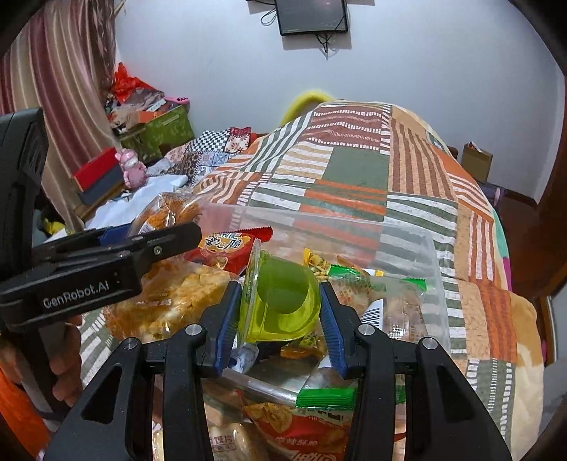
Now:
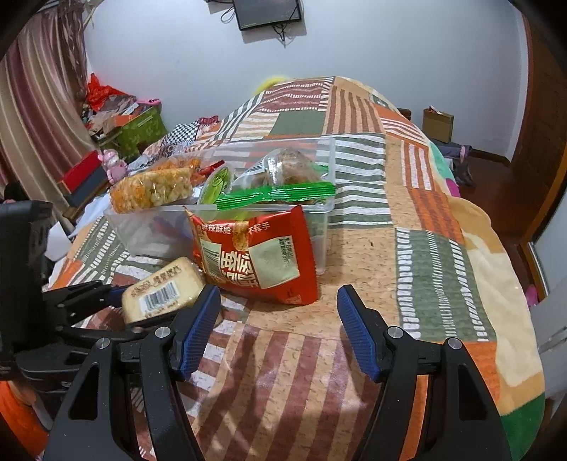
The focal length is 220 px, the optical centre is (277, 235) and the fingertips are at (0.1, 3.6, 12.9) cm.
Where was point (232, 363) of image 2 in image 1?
out of view
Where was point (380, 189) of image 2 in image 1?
[455, 293]
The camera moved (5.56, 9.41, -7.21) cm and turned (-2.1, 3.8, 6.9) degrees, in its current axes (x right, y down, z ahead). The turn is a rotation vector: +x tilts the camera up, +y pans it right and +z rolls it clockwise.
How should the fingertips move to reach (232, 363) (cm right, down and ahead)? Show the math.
Match in image 1: out of view, so can't triangulate
Depth ≈ 13.8 cm
Right of the camera ≈ -3.2 cm
Down from the camera ≈ 9.3 cm
From the fingertips = (right, down, depth) − fingertips = (-3.2, 9.3, 13.8) − (0.1, 3.6, 12.9) = (-3.3, 5.7, 0.9) cm
If I closed now, would that point be between the fingertips? no
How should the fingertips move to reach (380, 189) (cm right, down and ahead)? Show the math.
Match in image 1: (455, 293)
Lens distortion: too large to triangulate
Depth ≈ 26.4 cm
Right of the camera ≈ 13.7 cm
Down from the camera ≈ -6.0 cm
From the fingertips = (right, down, depth) − fingertips = (13.7, -6.0, 26.4) − (0.1, 3.6, 12.9) = (13.6, -9.6, 13.5) cm
If I closed now, would that point be between the fingertips? no
